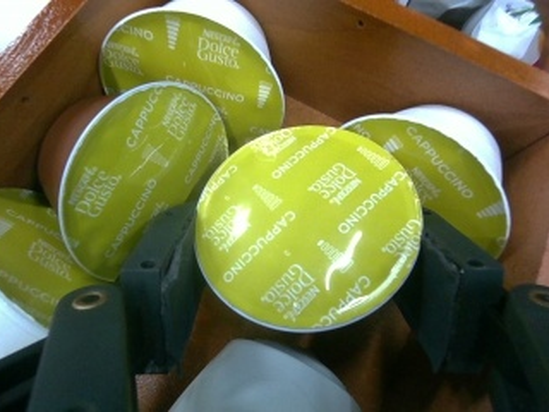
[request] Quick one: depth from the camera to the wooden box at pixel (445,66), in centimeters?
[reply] 9.8
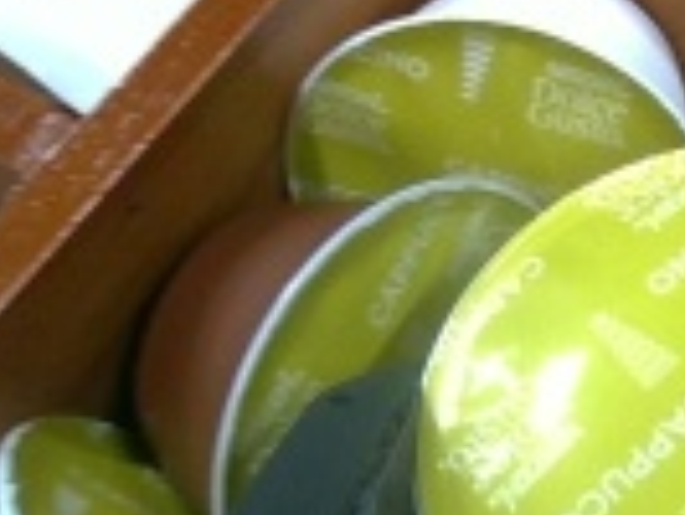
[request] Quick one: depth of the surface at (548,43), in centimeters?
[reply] 11.7
